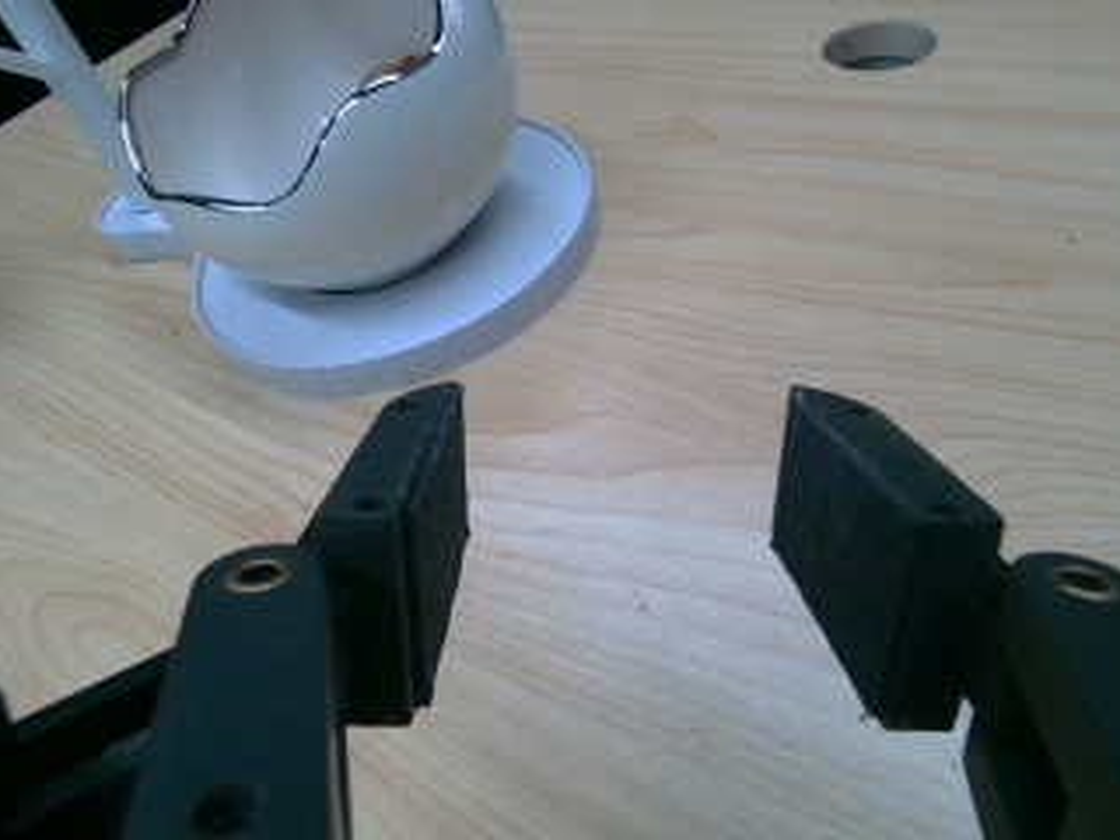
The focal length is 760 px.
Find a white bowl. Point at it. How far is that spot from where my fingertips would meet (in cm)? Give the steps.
Where the fingertips would meet: at (622, 464), depth ~ 11.2 cm
White bowl: at (292, 113), depth ~ 31.1 cm
Ahead = object depth - fingertip depth = 31.1 - 11.2 = 19.9 cm
Right of the fingertips ~ -12.0 cm
Down from the fingertips ~ -13.2 cm
Distance = sqrt(ahead**2 + right**2 + down**2) = sqrt(19.9**2 + (-12.0)**2 + (-13.2)**2) = 26.7 cm
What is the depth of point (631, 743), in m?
0.172
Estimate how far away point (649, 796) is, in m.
0.164
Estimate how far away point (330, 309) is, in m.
0.281
